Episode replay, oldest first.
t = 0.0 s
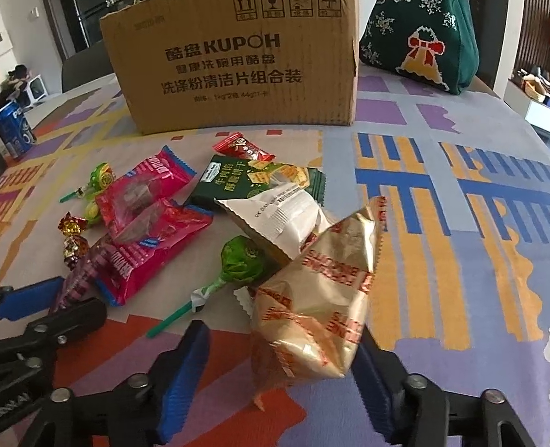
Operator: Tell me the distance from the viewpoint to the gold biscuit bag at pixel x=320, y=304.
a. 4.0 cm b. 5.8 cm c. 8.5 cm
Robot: c. 8.5 cm
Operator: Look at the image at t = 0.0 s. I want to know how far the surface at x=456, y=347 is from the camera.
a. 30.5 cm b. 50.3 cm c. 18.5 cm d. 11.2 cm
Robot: d. 11.2 cm
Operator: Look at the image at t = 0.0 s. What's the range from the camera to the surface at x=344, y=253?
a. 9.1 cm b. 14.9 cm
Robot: a. 9.1 cm
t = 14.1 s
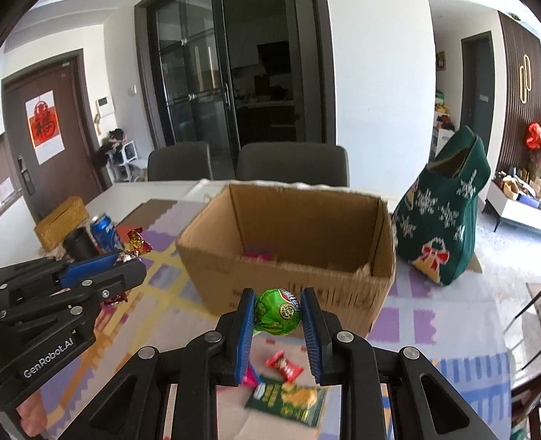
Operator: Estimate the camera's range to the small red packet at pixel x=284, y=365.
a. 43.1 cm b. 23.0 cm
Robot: b. 23.0 cm
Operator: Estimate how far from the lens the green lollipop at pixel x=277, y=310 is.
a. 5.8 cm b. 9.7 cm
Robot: b. 9.7 cm
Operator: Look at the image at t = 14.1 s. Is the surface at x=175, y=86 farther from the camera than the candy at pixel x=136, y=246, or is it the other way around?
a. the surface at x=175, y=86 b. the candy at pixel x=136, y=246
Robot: a. the surface at x=175, y=86
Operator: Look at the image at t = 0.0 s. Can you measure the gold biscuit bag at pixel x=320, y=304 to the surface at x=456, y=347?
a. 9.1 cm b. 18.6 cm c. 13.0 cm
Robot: a. 9.1 cm
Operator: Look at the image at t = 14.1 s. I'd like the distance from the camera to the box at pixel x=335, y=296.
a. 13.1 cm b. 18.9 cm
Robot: b. 18.9 cm
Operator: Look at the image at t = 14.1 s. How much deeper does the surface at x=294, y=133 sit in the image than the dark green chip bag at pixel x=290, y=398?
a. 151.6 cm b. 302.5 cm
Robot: b. 302.5 cm
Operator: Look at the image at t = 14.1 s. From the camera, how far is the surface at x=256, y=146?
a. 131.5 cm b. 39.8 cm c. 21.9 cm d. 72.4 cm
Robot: d. 72.4 cm
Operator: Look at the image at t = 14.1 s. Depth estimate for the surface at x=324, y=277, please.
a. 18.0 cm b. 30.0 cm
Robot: a. 18.0 cm
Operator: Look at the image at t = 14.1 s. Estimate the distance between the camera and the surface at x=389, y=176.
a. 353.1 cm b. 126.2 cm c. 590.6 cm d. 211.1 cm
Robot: b. 126.2 cm
